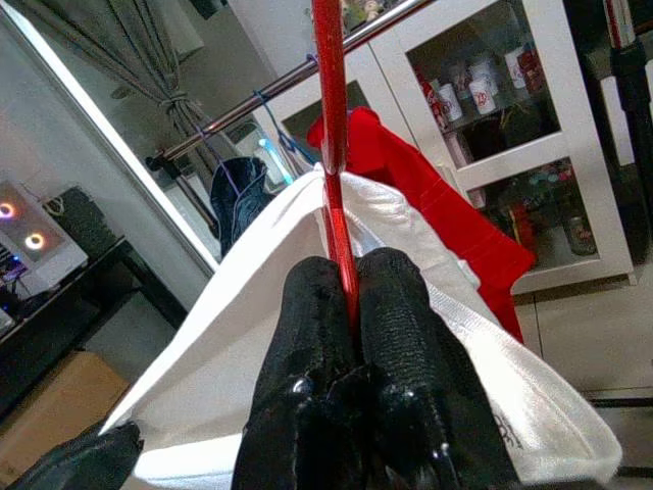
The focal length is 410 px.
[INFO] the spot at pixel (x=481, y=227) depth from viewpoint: 20.6 inches
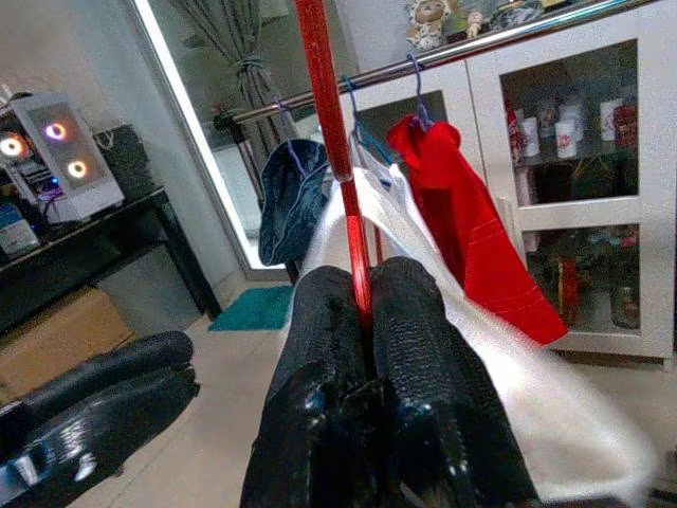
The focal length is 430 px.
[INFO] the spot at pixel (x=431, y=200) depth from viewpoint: 21.6 inches
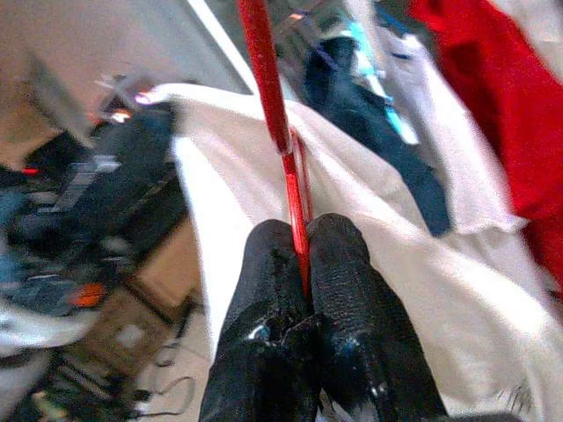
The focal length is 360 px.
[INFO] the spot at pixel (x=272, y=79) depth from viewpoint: 2.6 inches
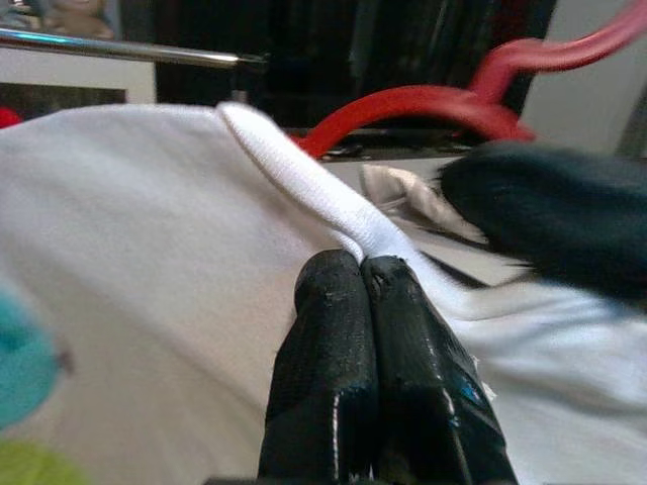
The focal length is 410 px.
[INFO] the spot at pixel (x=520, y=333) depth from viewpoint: 3.9 inches
